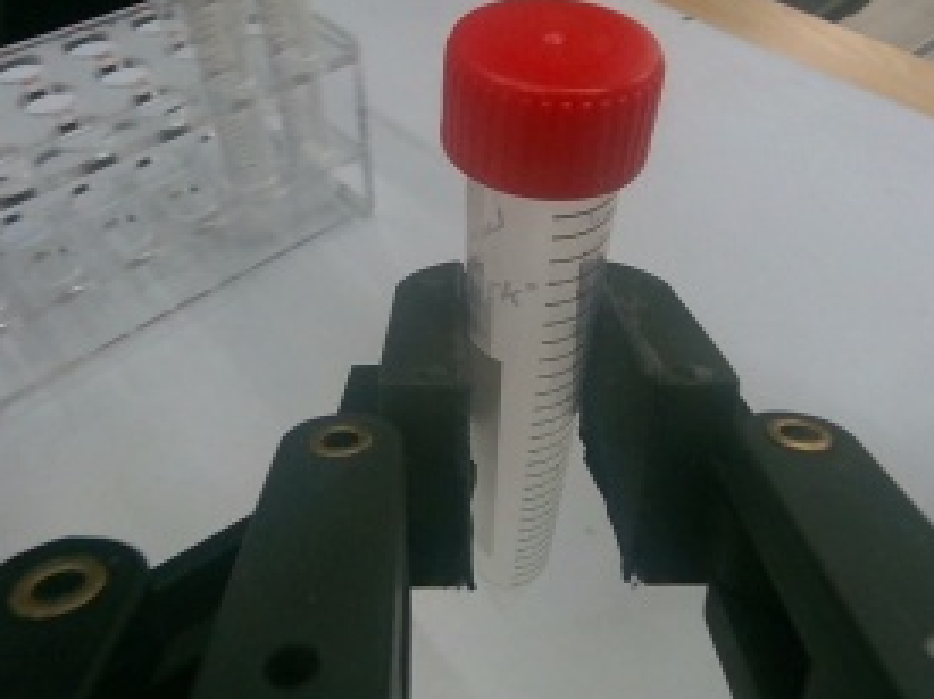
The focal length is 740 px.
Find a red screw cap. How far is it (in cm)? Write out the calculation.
Location: (550, 59)
Opposite edges: (553, 1), (553, 196)
Size in the image = 196 - 1 = 195 px
True size: about 1.6 cm
Distance = focal length * true size / size in the image = 740 * 1.6 / 195 = 6.1 cm
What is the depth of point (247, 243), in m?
0.264
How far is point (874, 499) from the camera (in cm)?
6.3
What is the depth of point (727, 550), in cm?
7.7
